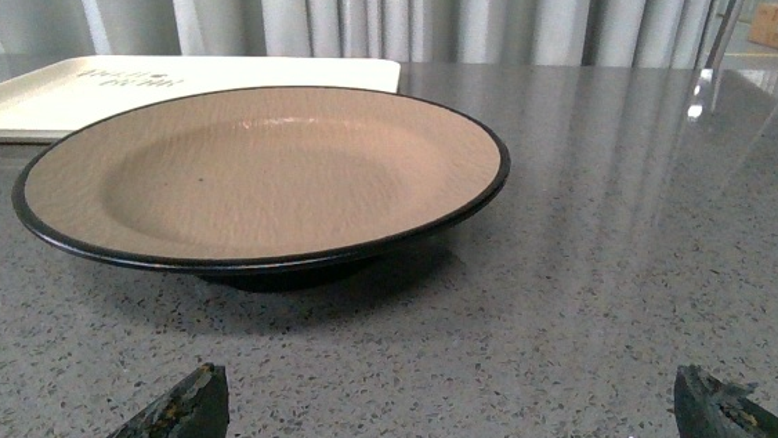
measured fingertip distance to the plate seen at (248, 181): 236 mm
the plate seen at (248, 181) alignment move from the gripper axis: left 91 mm, then down 48 mm
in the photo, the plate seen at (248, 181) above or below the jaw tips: above
